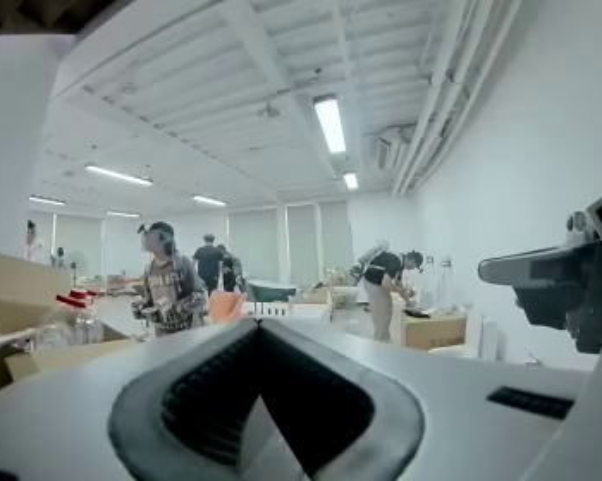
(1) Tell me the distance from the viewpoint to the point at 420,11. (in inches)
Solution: 51.2 in.
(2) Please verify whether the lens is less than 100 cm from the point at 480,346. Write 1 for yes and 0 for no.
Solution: 0
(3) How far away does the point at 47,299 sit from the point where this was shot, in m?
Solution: 0.985 m.
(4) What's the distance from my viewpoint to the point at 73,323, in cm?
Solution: 73.0 cm.
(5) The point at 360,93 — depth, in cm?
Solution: 231.0 cm.
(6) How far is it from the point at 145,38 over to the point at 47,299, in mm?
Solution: 1580 mm.
